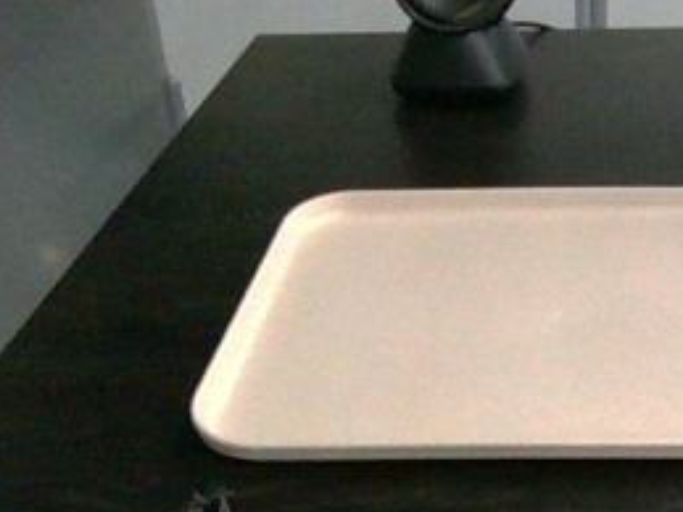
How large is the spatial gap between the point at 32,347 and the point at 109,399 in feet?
0.214

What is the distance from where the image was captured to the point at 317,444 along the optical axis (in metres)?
0.425

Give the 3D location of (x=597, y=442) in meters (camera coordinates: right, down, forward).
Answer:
(0.098, 0.072, 0.398)

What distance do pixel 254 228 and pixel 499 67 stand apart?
0.742 ft

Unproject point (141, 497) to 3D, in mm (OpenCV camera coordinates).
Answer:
(-75, 94, 431)

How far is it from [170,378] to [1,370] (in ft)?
0.261

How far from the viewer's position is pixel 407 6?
2.391 ft

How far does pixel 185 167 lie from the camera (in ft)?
2.295

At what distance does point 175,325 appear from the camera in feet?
1.757

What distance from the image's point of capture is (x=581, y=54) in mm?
798

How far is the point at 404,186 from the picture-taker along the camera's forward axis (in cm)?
63.6

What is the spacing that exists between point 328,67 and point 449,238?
29.4 cm

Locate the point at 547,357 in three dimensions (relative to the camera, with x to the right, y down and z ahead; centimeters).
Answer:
(9.2, 4.6, 46.6)

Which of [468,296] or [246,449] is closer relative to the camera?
[246,449]

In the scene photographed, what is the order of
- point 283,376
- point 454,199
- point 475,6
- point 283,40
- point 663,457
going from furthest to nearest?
point 283,40
point 475,6
point 454,199
point 283,376
point 663,457

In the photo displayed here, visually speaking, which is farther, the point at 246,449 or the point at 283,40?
the point at 283,40

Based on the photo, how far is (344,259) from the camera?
56.6 cm

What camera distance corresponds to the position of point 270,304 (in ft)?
1.755

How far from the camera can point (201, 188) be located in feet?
2.197

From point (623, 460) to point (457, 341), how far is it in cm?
10.9

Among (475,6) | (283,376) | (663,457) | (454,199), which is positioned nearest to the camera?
(663,457)

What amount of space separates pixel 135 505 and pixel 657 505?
19.9 centimetres
